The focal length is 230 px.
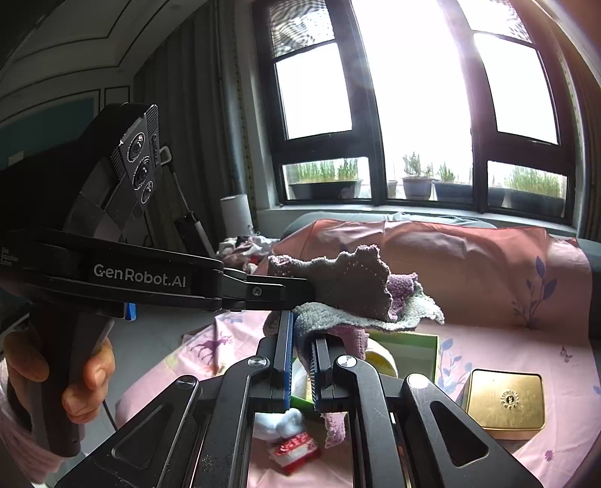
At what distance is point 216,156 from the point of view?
1.32 m

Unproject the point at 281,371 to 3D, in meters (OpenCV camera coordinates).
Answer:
(-0.006, 0.040, 0.075)

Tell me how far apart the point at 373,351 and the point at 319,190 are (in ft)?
3.97

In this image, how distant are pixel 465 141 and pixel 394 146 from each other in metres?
0.42

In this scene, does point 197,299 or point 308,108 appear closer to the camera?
point 197,299

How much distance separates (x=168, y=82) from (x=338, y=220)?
6.153 feet

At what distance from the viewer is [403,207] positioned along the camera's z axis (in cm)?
113.5

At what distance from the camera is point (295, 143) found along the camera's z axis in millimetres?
1308

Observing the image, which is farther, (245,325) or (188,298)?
(245,325)

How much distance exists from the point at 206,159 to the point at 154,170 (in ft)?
4.84

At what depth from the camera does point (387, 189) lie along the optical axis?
1161 millimetres

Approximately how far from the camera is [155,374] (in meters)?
0.43

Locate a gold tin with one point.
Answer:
(505,402)

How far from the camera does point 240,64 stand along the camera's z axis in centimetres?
108.7

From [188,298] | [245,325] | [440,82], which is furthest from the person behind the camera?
[440,82]

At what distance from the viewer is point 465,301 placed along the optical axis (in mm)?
477

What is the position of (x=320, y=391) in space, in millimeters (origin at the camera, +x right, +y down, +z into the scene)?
(8, 46, 69)

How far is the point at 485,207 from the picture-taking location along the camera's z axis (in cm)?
87.9
